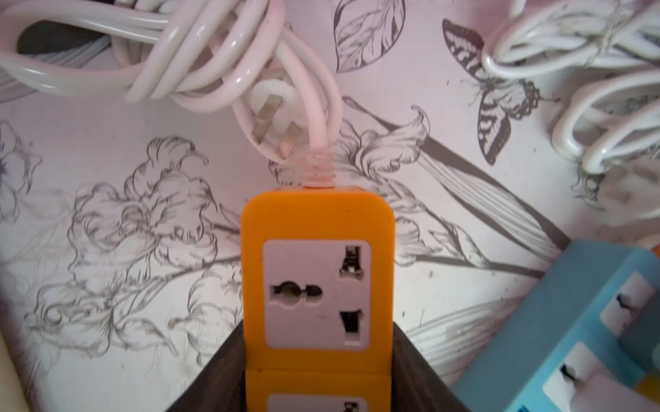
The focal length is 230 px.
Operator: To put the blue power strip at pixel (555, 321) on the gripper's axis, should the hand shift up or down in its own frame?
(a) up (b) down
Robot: b
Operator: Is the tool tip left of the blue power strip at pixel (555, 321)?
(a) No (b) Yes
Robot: b
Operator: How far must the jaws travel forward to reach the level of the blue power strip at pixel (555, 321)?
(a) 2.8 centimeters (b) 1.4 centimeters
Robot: a
